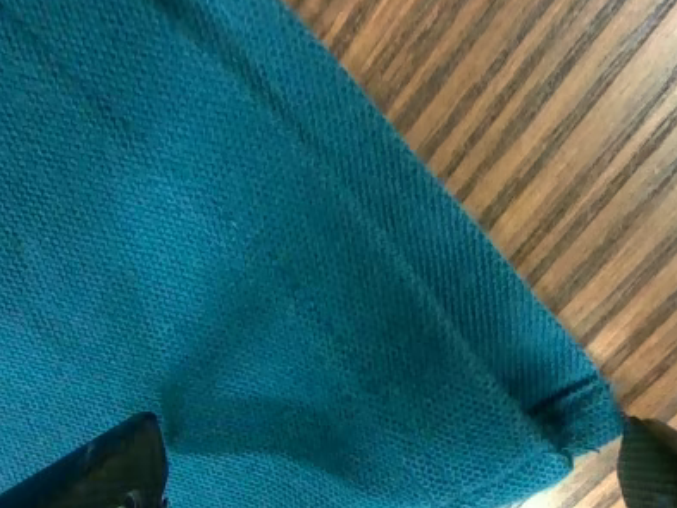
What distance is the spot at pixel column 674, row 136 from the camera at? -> 7.7 cm
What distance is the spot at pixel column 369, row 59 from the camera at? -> 8.0 cm
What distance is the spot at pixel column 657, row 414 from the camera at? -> 9.4 cm
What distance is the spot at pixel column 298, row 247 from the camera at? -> 8.9 cm
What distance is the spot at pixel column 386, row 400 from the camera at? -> 9.6 cm
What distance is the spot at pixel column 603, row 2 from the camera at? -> 7.2 cm
